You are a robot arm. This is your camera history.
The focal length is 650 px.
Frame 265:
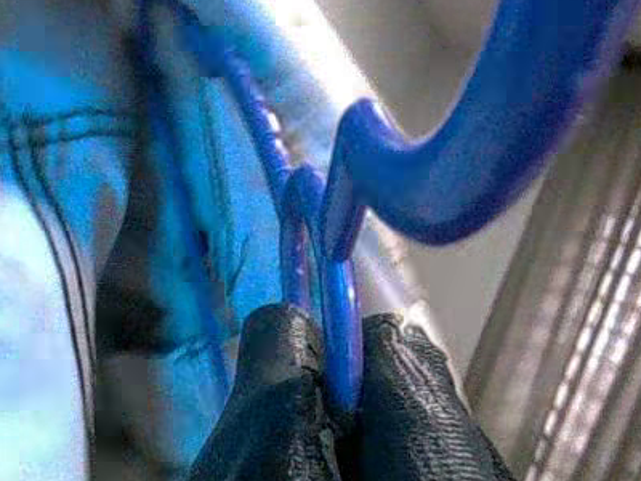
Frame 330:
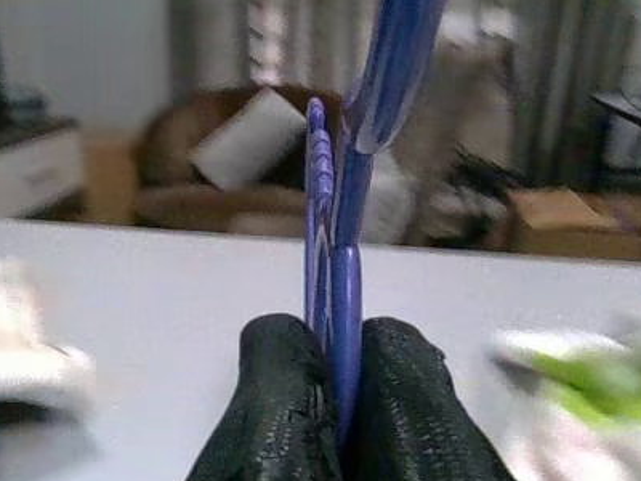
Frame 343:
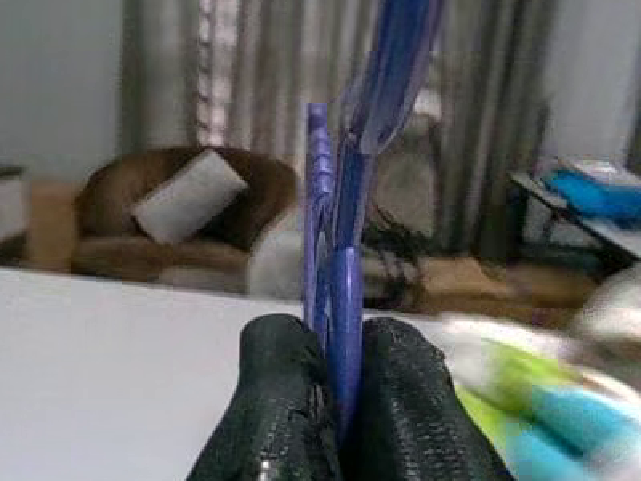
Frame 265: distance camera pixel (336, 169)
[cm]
From the look of it, pixel (336, 169) is 7.4cm from the camera.
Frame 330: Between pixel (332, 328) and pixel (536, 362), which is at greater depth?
Given pixel (332, 328) and pixel (536, 362), the farther one from the lens is pixel (536, 362).
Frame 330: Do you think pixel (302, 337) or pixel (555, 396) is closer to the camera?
Of pixel (302, 337) and pixel (555, 396), the lower depth value goes to pixel (302, 337).
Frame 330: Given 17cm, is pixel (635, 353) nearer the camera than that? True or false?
false
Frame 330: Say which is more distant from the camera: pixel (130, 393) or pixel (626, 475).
Comparing how far pixel (130, 393) and pixel (626, 475) are from the camera, the farther is pixel (130, 393).
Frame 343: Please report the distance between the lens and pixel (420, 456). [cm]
Seen from the camera, pixel (420, 456) lies at a depth of 6.6cm.
